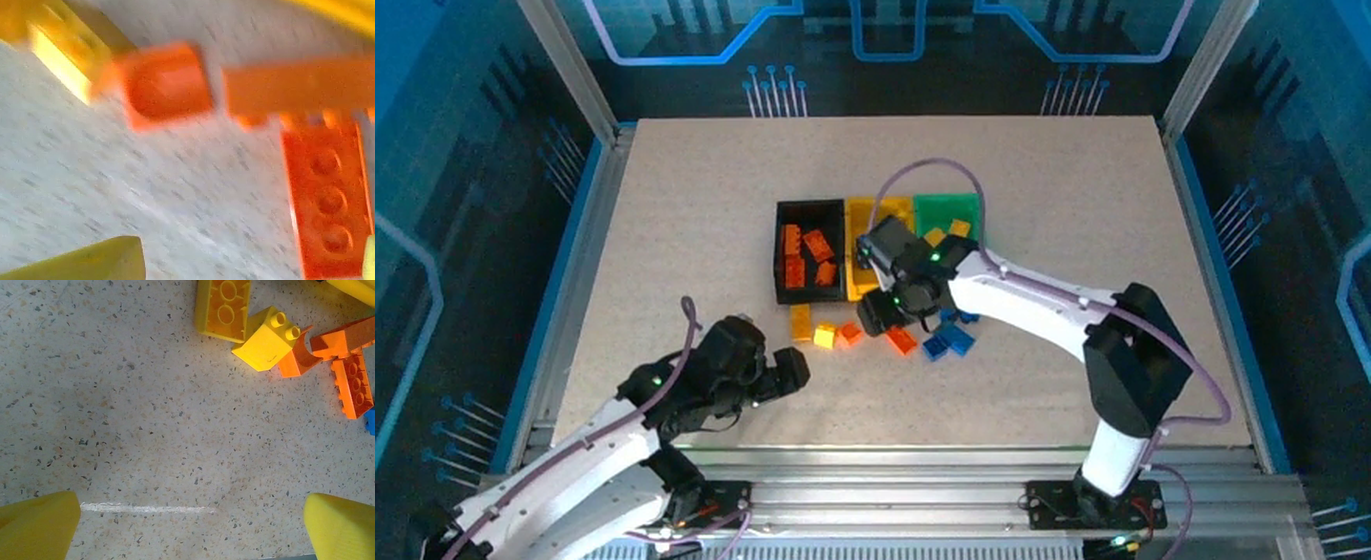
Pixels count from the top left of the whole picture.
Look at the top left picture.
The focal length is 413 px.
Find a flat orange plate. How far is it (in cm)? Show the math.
Pixel: (328, 199)
Edges: (292, 206), (369, 195)
Span in pixels = sqrt((369 - 292)**2 + (206 - 195)**2) = 78 px
Real span ~ 3.1 cm
Depth = focal length * real span / span in pixels = 413 * 3.1 / 78 = 16.4 cm
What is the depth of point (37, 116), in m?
0.20
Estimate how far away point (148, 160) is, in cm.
19.0
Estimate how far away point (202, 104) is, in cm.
17.3
